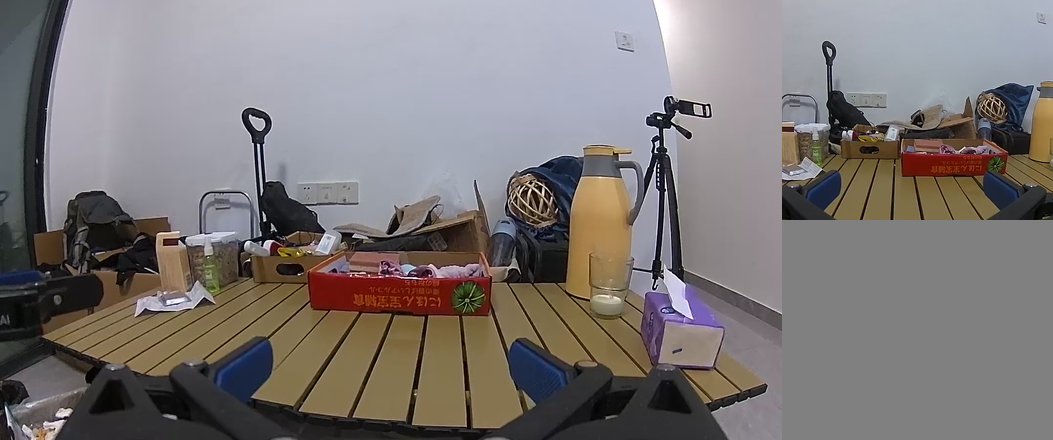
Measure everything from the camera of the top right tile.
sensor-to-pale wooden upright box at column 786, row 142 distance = 2 feet
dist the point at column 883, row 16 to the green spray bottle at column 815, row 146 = 3 feet
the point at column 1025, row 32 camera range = 5 feet
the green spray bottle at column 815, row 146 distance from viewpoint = 2 feet
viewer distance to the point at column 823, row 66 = 4 feet
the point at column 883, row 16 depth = 4 feet
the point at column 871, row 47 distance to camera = 4 feet
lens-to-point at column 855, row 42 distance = 4 feet
